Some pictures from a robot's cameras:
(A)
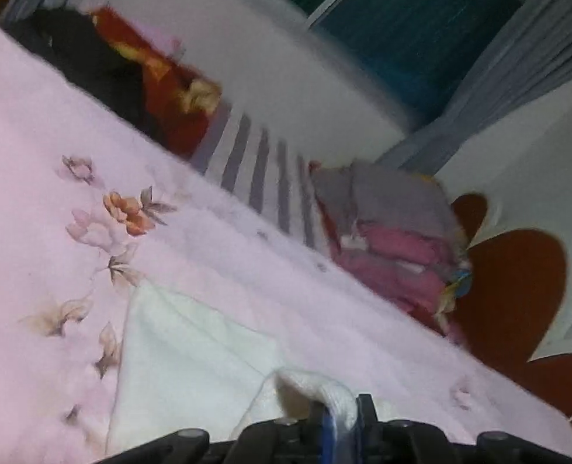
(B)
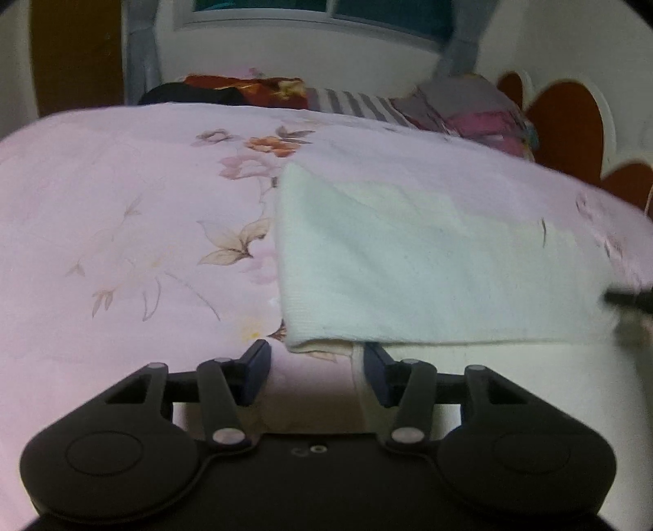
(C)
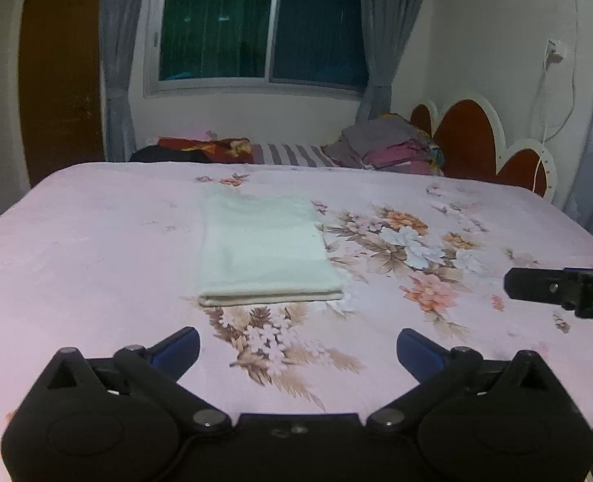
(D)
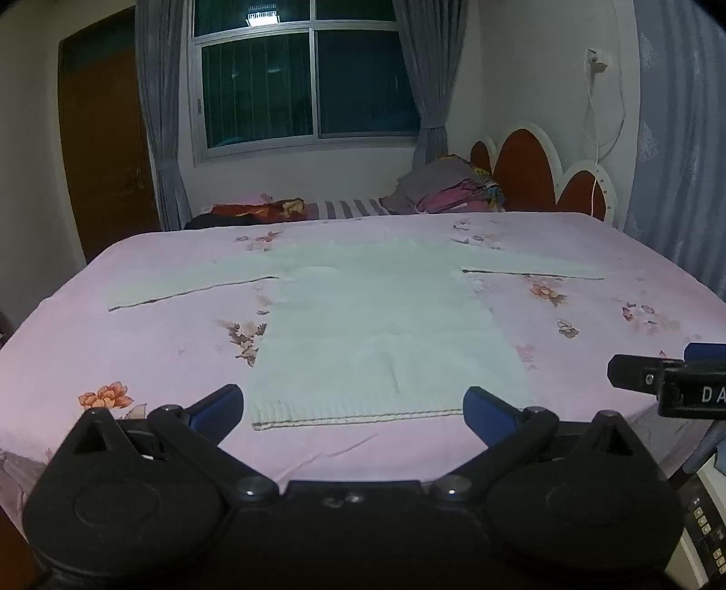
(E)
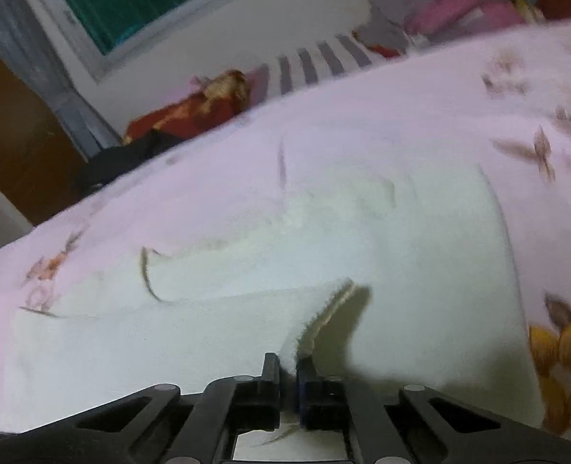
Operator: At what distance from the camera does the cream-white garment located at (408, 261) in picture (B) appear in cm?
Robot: Approx. 20 cm
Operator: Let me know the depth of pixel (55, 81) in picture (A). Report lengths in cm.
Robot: Approx. 45 cm
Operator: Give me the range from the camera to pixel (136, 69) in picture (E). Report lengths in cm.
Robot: Approx. 157 cm
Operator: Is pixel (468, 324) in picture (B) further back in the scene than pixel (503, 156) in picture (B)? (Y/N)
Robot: N
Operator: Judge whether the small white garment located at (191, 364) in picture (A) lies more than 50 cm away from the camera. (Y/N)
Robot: N
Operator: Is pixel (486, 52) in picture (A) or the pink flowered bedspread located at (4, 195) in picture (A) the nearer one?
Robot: The pink flowered bedspread located at (4, 195) in picture (A)
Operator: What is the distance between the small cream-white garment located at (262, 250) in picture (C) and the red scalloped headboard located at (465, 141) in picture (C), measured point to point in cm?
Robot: Approx. 163 cm
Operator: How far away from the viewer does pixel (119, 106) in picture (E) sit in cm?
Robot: Approx. 168 cm
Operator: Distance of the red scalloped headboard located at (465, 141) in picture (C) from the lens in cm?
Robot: Approx. 147 cm
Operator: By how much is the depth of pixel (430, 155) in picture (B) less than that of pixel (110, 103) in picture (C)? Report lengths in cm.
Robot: 120 cm
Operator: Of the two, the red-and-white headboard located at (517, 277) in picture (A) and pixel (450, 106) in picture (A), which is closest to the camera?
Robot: The red-and-white headboard located at (517, 277) in picture (A)
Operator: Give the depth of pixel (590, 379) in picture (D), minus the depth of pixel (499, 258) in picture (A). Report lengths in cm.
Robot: -124 cm
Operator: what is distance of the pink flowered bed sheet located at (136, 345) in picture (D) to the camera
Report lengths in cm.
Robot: Approx. 43 cm
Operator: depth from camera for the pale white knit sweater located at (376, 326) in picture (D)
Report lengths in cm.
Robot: Approx. 46 cm
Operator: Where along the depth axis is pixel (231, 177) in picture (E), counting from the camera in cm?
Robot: Approx. 34 cm
